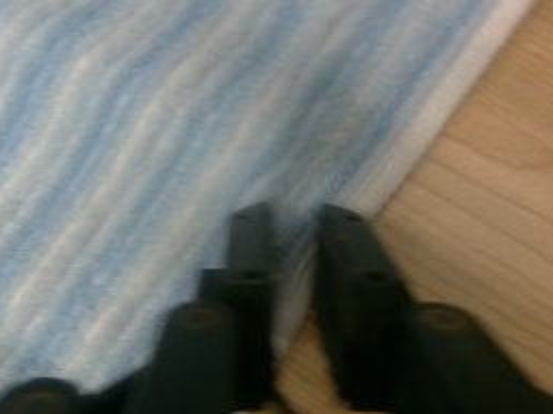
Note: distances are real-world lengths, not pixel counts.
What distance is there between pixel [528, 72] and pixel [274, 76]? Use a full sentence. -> As the crow flies, pixel [528, 72] to pixel [274, 76] is 6.3 centimeters.
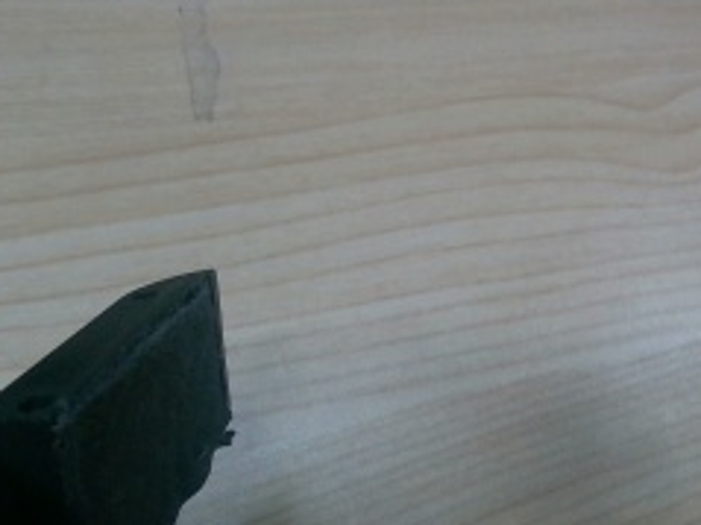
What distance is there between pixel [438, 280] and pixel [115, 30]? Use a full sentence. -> As the crow flies, pixel [438, 280] to pixel [115, 30] is 12.9 centimeters.
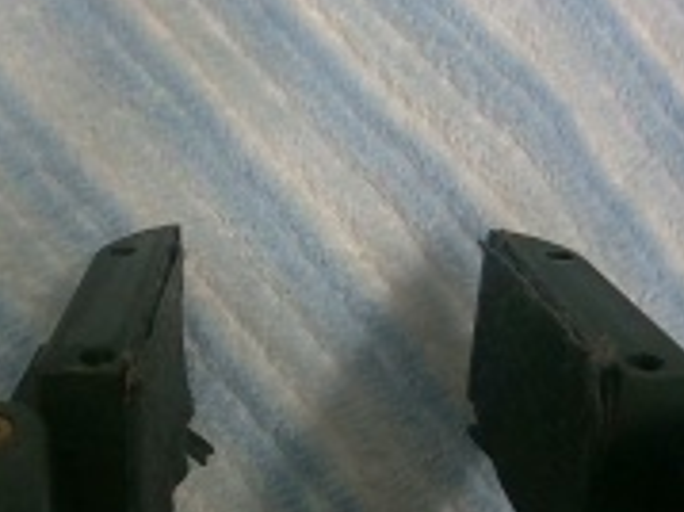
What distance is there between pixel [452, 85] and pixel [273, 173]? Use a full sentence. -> As the crow flies, pixel [452, 85] to pixel [273, 173] is 3.4 centimeters.
